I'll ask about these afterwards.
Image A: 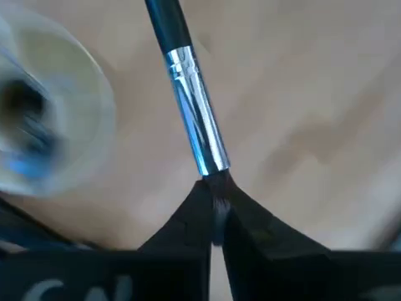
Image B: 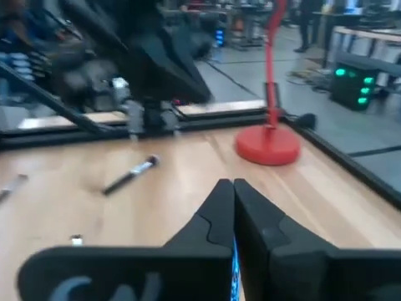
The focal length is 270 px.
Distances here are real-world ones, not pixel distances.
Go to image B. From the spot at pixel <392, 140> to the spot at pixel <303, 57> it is 2282 mm.
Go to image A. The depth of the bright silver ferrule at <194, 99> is 95 mm.
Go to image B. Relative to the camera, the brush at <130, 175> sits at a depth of 552 mm.
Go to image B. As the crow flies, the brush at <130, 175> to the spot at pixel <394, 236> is 476 mm.
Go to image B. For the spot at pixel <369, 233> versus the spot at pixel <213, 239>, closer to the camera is the spot at pixel <213, 239>.
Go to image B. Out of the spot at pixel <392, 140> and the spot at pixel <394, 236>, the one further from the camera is the spot at pixel <392, 140>.
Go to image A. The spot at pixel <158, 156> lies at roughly 363 mm from the camera.
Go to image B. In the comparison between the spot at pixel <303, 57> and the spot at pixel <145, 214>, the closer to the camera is the spot at pixel <145, 214>.
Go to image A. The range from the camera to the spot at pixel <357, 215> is 502 mm.
